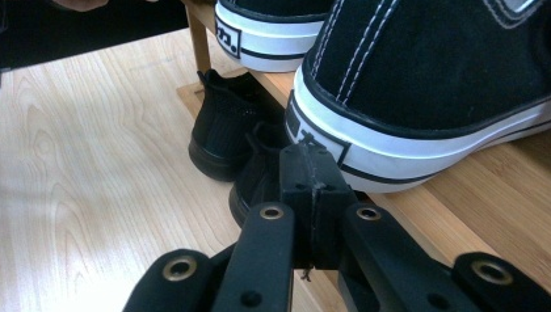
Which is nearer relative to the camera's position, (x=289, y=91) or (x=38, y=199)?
(x=289, y=91)

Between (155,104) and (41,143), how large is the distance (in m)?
0.148

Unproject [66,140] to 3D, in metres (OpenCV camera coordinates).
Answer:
(-0.270, -0.020, 0.365)

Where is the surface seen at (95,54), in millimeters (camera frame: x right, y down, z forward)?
(-306, -173, 479)

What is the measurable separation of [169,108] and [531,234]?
407 mm

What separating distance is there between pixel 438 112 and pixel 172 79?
1.393ft

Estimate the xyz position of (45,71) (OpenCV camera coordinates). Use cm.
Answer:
(-36.1, -13.3, 44.3)

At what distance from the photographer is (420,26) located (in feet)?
0.334

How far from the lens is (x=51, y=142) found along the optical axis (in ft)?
1.189

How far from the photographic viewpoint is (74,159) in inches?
13.77

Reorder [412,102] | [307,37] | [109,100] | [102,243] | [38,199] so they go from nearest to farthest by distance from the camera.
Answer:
1. [412,102]
2. [307,37]
3. [102,243]
4. [38,199]
5. [109,100]

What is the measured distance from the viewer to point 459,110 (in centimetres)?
11.2

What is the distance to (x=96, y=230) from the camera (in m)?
0.298

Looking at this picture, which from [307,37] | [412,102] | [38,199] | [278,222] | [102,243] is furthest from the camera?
[38,199]

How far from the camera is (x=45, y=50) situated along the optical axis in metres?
0.564

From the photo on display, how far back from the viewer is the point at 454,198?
0.132 metres

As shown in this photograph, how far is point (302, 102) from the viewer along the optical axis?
0.419 feet

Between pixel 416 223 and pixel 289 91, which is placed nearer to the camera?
pixel 416 223

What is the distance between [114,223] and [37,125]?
198 millimetres

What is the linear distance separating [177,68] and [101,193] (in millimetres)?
241

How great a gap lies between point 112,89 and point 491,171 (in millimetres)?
470

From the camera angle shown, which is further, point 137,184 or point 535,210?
point 137,184

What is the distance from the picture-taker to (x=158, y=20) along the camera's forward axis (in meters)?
0.651
